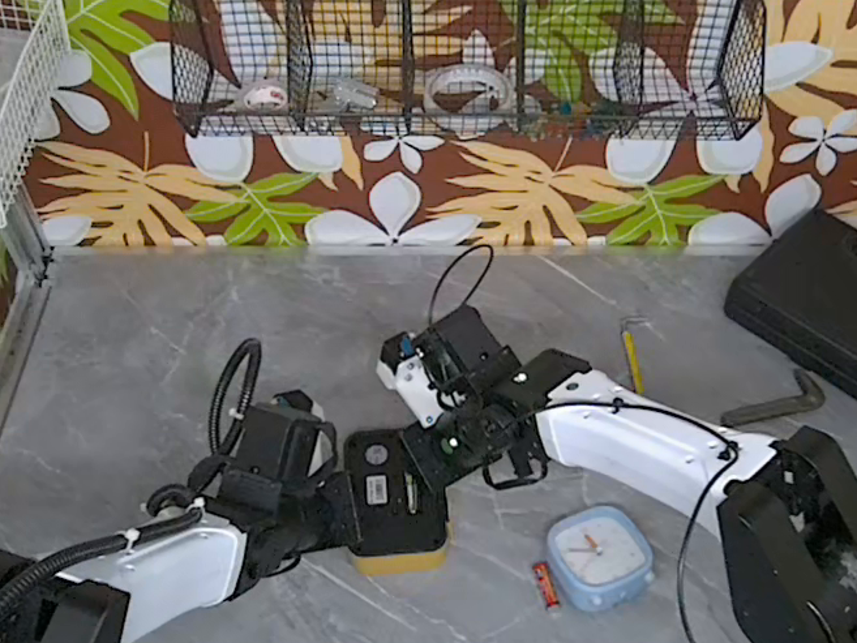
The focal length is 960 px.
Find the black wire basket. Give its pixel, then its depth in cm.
(420, 25), 98.4 cm
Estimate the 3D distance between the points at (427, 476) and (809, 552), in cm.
36.8
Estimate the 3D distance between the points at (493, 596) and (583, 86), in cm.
57.1
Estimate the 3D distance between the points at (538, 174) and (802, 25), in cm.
33.5
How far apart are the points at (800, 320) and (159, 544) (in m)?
0.774
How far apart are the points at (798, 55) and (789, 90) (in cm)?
4.6
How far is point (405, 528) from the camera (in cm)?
95.3
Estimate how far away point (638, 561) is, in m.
0.929
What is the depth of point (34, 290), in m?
1.243
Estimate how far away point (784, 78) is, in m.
1.069
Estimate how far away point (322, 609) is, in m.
0.928
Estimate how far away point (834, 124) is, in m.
1.120
